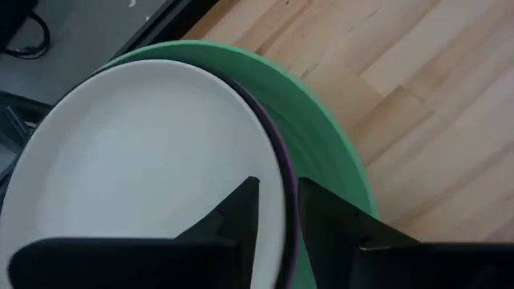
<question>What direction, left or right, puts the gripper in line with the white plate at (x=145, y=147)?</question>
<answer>The white plate at (x=145, y=147)? left.</answer>
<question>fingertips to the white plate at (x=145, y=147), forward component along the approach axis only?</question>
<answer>7.7 cm ahead.</answer>
